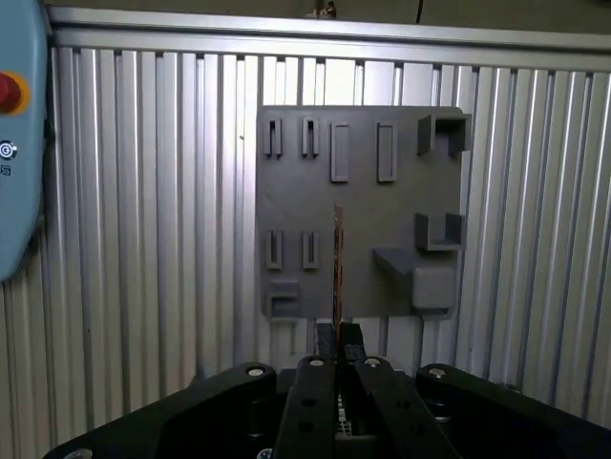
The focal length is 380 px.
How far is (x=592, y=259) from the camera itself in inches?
15.86

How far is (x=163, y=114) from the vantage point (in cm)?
37.4

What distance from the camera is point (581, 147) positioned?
0.39m

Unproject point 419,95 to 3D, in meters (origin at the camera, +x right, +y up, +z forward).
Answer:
(0.115, 0.140, 0.379)

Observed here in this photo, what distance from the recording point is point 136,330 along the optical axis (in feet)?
1.30

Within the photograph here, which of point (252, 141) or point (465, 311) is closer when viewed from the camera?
point (252, 141)

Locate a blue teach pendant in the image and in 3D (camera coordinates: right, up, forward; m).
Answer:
(19,143), at (-0.256, 0.080, 0.333)

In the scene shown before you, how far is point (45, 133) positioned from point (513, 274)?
0.49 meters

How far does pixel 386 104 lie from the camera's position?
0.38m

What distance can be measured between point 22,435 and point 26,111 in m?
0.34

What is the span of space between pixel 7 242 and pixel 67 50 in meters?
0.19

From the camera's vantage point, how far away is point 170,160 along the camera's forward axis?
1.245 feet

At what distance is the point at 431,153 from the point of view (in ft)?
1.24

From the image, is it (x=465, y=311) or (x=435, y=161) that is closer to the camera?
(x=435, y=161)

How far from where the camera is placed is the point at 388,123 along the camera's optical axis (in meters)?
0.37

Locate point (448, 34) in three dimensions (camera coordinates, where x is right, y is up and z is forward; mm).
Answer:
(142, 198, 373)

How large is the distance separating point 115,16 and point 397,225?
34.2cm

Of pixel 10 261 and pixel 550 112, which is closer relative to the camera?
pixel 10 261
